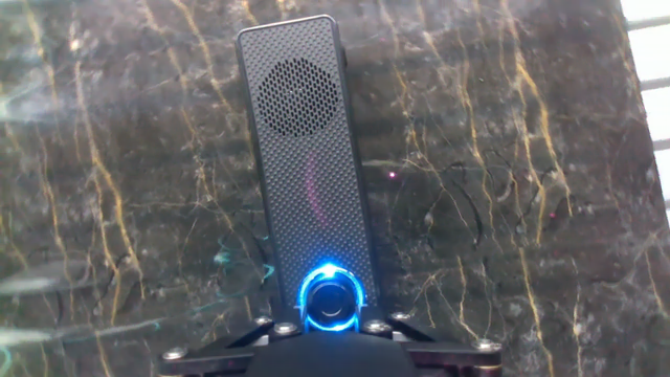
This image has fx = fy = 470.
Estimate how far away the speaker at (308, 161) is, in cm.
22.9
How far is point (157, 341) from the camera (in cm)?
32.7
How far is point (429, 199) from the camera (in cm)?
31.8
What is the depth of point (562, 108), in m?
0.313
